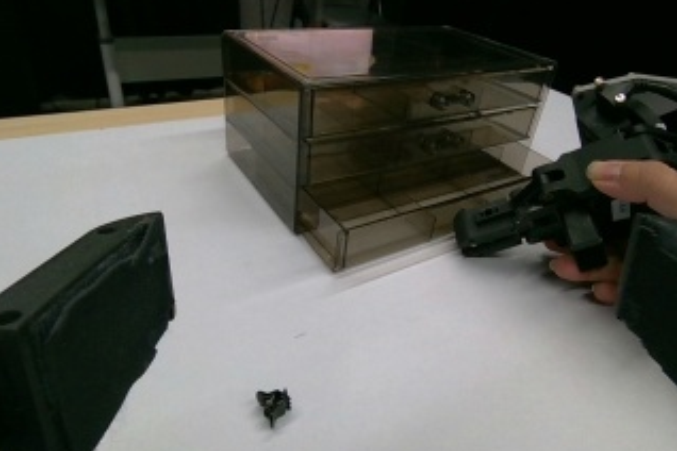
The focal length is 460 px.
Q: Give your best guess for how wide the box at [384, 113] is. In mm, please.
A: Approximately 259 millimeters
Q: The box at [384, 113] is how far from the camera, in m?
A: Approximately 0.302 meters
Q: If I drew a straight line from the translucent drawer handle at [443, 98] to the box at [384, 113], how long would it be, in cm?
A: Approximately 5.1 centimeters
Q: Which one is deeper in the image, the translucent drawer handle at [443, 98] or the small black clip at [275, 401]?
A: The translucent drawer handle
